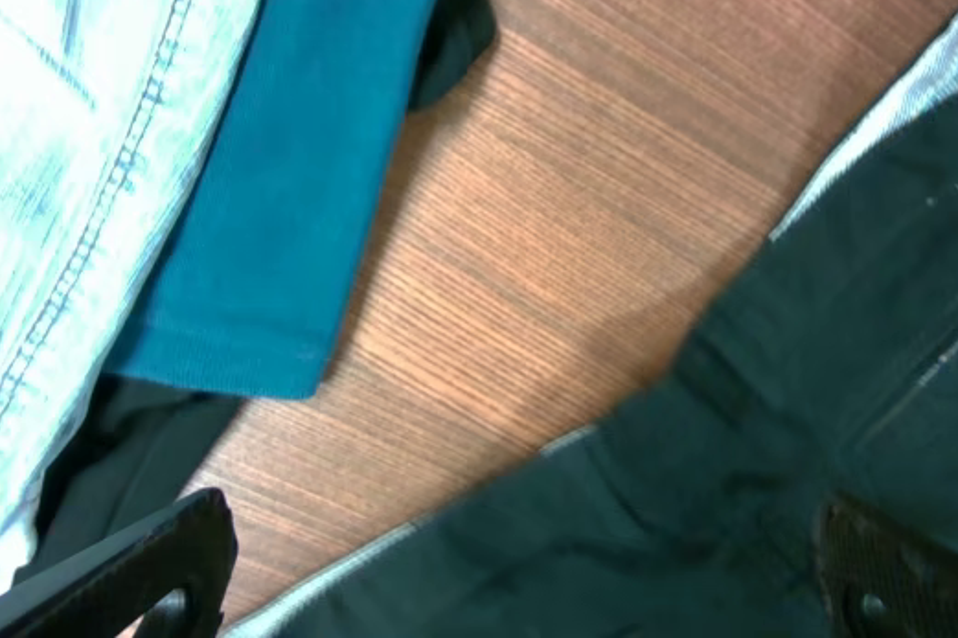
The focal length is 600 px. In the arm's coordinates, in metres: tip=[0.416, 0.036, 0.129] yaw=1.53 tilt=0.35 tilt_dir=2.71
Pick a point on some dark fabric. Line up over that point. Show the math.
Dark fabric: at (118, 473)
Where the gripper would land: (475, 347)
Offset right in the picture ≈ -0.126 m
Offset up in the picture ≈ -0.041 m
Picture right, in the arm's axes = (cos(yaw), sin(yaw)) = (cos(1.53), sin(1.53)) = (0.041, 0.999)
Picture up, in the arm's axes = (-sin(yaw), cos(yaw)) = (-0.999, 0.041)
Move = offset right × picture right + offset up × picture up = -0.126 × (0.041, 0.999) + (-0.041) × (-0.999, 0.041) = (0.036, -0.128) m
New position = tip + move = (0.416, 0.036) + (0.036, -0.128) = (0.452, -0.092) m
Distance to move = √(0.036² + (-0.128)²) = 0.133 m
Lined up to begin with (within 0.02 m)? 0.133 ≥ 0.02, so no
